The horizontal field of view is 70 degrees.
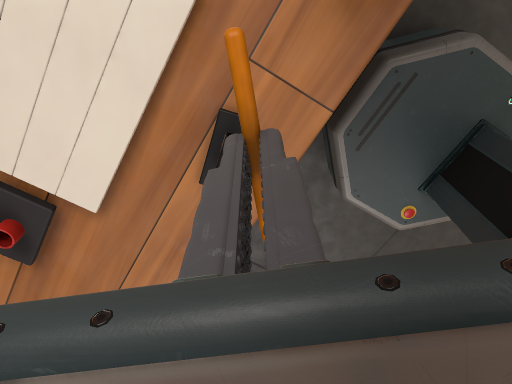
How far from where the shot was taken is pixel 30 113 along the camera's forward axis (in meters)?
0.384

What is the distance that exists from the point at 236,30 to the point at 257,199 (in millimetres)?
92

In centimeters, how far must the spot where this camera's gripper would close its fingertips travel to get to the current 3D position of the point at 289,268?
13.4

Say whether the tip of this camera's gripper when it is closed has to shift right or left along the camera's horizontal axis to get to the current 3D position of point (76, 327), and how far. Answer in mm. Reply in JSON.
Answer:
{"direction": "left", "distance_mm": 36}

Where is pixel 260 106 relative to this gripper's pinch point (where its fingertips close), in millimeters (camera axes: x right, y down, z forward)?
(5, -70, 188)

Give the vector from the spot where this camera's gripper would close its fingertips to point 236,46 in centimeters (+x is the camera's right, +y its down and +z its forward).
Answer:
(-0.9, -4.6, -3.5)

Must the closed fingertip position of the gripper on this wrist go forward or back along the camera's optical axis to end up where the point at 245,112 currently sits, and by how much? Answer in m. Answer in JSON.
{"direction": "back", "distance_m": 0.019}

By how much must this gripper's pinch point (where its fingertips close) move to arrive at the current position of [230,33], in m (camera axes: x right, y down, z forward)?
(-0.012, -0.051, -0.037)

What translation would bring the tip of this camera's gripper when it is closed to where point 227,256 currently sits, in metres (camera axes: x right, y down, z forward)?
(-0.008, 0.042, -0.102)

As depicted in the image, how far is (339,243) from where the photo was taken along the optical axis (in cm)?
149.9

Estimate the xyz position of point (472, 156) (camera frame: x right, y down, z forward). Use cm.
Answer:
(57.8, -9.5, 96.7)

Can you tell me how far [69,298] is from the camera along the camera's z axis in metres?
0.082

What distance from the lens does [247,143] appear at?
0.197m

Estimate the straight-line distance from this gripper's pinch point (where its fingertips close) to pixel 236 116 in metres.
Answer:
0.196

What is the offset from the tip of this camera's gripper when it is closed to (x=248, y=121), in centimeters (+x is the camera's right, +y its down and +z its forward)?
(-0.4, -1.4, -1.7)

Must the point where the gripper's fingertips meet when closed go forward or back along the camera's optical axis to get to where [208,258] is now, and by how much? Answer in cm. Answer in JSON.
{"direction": "back", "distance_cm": 10.3}

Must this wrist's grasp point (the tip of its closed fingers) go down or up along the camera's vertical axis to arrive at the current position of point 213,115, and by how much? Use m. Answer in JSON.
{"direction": "up", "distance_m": 0.061}

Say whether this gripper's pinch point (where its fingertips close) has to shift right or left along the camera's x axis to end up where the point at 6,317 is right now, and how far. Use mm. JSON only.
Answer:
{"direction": "left", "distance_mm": 55}
